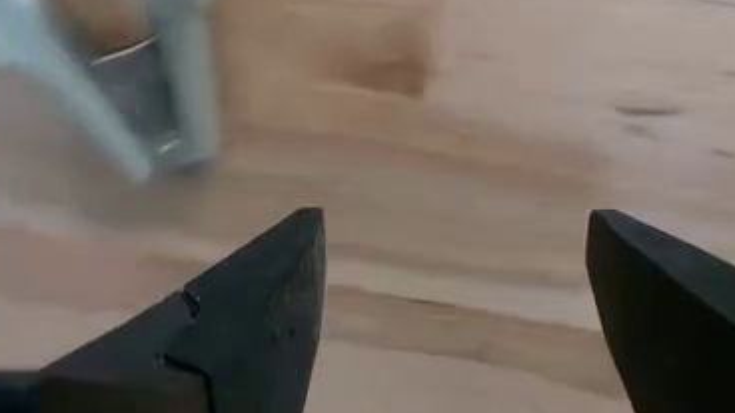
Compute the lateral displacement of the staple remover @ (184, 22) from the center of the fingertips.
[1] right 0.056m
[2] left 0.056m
2

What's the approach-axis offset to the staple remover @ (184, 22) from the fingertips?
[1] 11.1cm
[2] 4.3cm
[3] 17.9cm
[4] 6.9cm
2

